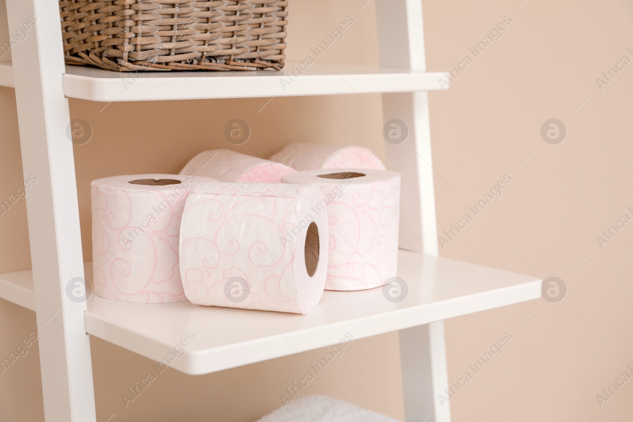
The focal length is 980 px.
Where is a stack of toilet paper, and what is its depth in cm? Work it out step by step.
Pixel: (248, 230)
Edges: (93, 243), (397, 218)
Size in the image = √((397 - 93)² + (243 - 218)²) = 305 px
Physical size ≈ 24.5 cm
Distance = focal length × physical size / size in the image = 980 × 24.5 / 305 = 78.7 cm
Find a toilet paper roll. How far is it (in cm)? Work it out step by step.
Pixel: (254, 246)
Edges: (181, 238), (326, 254)
Size in the image = √((326 - 181)² + (254 - 238)²) = 146 px
Physical size ≈ 11.2 cm
Distance = focal length × physical size / size in the image = 980 × 11.2 / 146 = 75.2 cm
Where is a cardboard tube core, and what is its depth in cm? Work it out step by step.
Pixel: (311, 248)
Edges: (311, 276), (313, 221)
Size in the image = √((313 - 311)² + (276 - 221)²) = 55 px
Physical size ≈ 4.5 cm
Distance = focal length × physical size / size in the image = 980 × 4.5 / 55 = 80.2 cm
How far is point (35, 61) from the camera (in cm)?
73.9
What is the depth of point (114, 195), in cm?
79.0
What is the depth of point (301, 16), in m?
1.048
